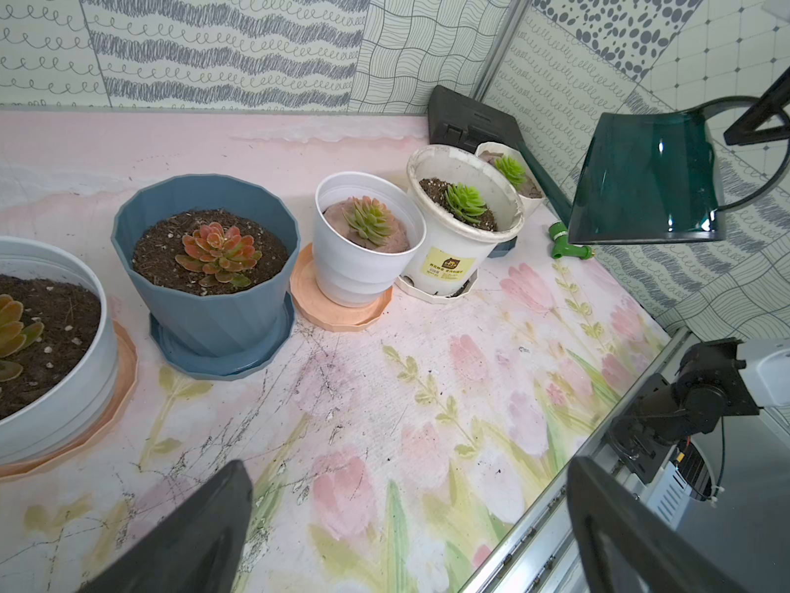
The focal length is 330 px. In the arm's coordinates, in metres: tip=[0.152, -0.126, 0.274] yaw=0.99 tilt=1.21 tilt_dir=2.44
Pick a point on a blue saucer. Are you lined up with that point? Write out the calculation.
Blue saucer: pixel (229, 367)
Spot straight below the gripper: (313, 558)
Offset right in the picture ≈ -0.112 m
Offset up in the picture ≈ 0.142 m
Picture right, in the arm's axes = (cos(yaw), sin(yaw)) = (cos(0.99), sin(0.99)) = (0.549, 0.836)
Picture up, in the arm's axes = (-sin(yaw), cos(yaw)) = (-0.836, 0.549)
Move = offset right * picture right + offset up * picture up = -0.112 * (0.549, 0.836) + 0.142 * (-0.836, 0.549) = (-0.180, -0.016) m
Goal = tip + move = (0.152, -0.126) + (-0.180, -0.016) = (-0.028, -0.142) m
Distance to move = sqrt((-0.180)^2 + (-0.016)^2) = 0.181 m
Lined up (within 0.02 m)? 0.181 >= 0.02, so no
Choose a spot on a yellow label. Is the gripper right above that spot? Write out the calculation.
Yellow label: pixel (443, 266)
Spot straight below the gripper: (313, 558)
Offset right in the picture ≈ 0.108 m
Offset up in the picture ≈ 0.287 m
Picture right, in the arm's axes = (cos(yaw), sin(yaw)) = (cos(0.99), sin(0.99)) = (0.549, 0.836)
Picture up, in the arm's axes = (-sin(yaw), cos(yaw)) = (-0.836, 0.549)
Move = offset right * picture right + offset up * picture up = 0.108 * (0.549, 0.836) + 0.287 * (-0.836, 0.549) = (-0.181, 0.248) m
Goal = tip + move = (0.152, -0.126) + (-0.181, 0.248) = (-0.029, 0.122) m
Distance to move = sqrt((-0.181)^2 + 0.248^2) = 0.307 m
Lined up (within 0.02 m)? 0.307 >= 0.02, so no
